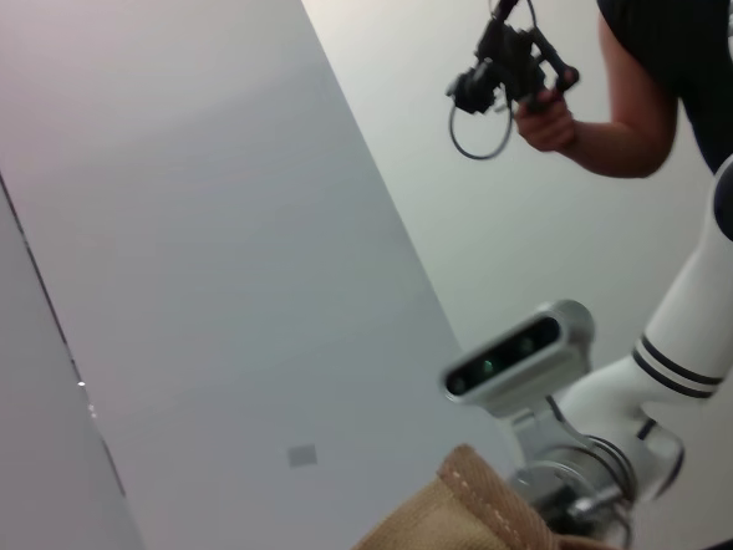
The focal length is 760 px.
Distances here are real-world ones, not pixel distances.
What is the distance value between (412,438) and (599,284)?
1.068 meters

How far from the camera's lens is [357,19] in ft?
6.064

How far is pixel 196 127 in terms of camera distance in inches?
33.45

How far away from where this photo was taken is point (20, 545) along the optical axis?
63.2 centimetres

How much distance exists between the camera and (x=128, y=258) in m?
0.845

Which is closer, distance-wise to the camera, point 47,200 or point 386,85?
point 47,200

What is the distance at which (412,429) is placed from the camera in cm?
81.4

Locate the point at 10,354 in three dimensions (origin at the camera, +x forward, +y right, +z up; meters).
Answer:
(0.734, -0.346, -0.077)

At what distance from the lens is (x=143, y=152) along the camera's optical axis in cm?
85.1

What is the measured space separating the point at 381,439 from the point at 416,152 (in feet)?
3.606

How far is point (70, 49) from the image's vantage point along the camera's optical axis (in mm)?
860

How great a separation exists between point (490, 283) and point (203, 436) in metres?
1.067

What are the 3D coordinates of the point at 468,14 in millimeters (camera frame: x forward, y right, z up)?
(1818, 240, 616)

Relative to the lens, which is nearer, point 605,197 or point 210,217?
point 210,217

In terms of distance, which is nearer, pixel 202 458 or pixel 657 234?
pixel 202 458

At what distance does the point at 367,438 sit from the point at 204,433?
7.07 inches

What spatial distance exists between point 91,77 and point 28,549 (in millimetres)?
506

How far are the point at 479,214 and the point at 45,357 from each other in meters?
1.181

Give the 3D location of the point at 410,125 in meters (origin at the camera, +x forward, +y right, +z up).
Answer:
(1.811, 0.103, 0.357)

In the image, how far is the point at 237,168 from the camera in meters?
0.845

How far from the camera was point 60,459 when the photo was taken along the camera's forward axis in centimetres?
74.2
